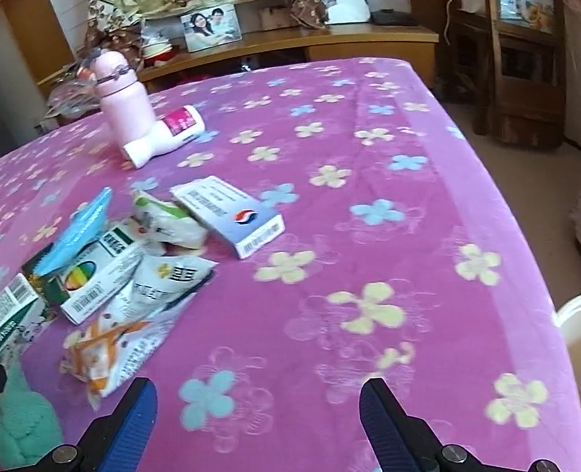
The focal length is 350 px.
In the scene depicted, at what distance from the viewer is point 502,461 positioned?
0.427ft

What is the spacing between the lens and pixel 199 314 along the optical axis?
0.236 metres

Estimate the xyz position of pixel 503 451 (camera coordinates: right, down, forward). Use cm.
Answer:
(12.1, 10.8, 13.4)

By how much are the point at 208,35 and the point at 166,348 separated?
157.0 cm

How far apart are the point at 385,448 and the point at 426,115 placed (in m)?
0.448

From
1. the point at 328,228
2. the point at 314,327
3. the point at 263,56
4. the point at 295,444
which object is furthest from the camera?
the point at 263,56

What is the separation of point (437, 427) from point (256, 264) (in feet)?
0.568

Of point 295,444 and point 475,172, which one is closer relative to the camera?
point 295,444

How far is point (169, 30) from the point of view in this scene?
140.1cm

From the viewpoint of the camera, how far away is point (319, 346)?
0.669 ft

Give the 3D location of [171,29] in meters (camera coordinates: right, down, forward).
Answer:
(-0.532, -1.031, 1.399)

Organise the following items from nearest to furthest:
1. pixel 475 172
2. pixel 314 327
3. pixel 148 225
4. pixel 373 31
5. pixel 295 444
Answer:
pixel 295 444 < pixel 314 327 < pixel 148 225 < pixel 475 172 < pixel 373 31

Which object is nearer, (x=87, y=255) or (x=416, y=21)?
(x=87, y=255)

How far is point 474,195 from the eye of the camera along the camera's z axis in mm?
294

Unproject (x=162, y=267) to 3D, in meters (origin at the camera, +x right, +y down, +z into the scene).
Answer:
(-0.099, 0.022, 0.255)

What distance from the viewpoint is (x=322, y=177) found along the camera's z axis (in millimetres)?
342

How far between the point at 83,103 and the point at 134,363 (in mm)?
1562

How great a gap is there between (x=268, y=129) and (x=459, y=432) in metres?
0.410

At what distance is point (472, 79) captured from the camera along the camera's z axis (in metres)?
1.344

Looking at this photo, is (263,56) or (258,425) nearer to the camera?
(258,425)

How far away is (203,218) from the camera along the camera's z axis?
0.946 feet

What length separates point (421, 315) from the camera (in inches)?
8.22

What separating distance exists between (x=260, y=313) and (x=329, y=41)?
4.379 feet
